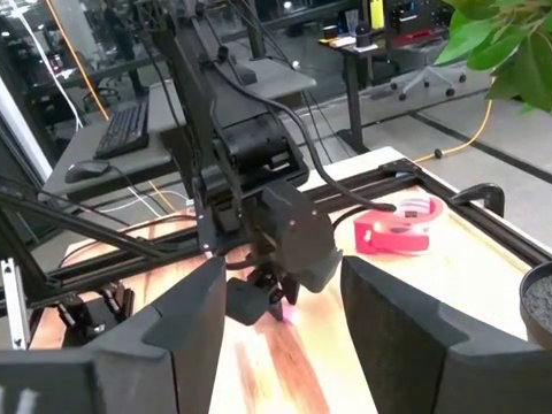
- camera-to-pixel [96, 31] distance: 317.3 centimetres
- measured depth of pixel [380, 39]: 239.0 centimetres
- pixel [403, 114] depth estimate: 346.2 centimetres
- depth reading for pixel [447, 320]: 6.9 centimetres
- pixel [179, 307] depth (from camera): 7.1 centimetres
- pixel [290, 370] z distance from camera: 44.5 centimetres
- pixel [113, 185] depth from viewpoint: 95.0 centimetres
